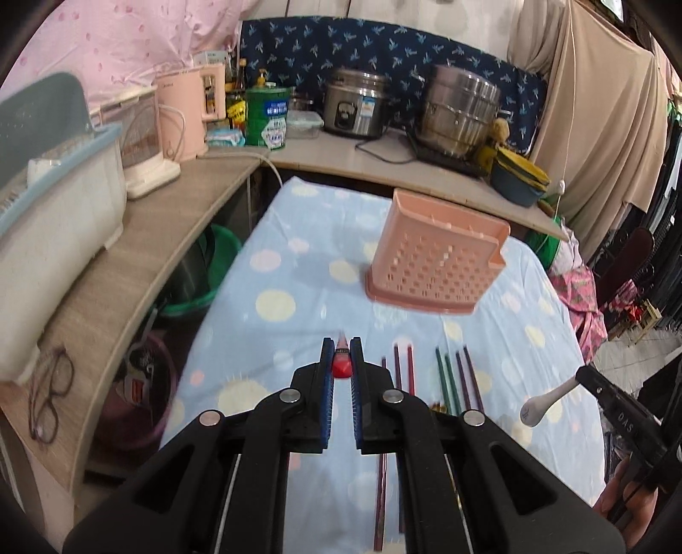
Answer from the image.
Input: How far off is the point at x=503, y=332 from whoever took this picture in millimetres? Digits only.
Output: 368
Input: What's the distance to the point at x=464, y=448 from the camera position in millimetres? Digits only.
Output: 50
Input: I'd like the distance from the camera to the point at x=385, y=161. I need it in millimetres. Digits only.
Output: 738
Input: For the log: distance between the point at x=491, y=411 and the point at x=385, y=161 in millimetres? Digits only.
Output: 708
